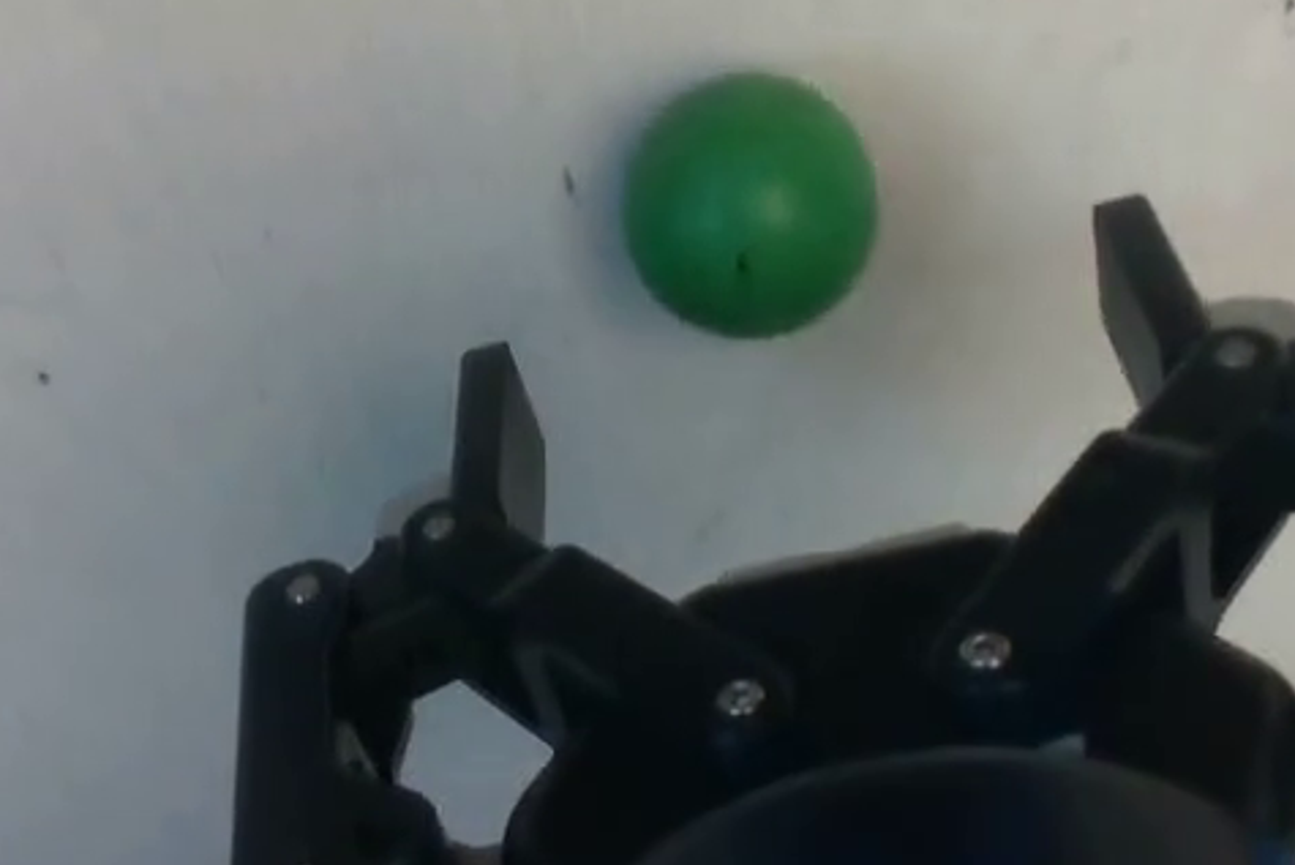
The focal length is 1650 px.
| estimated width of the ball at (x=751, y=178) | 42mm. |
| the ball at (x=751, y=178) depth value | 265mm. |
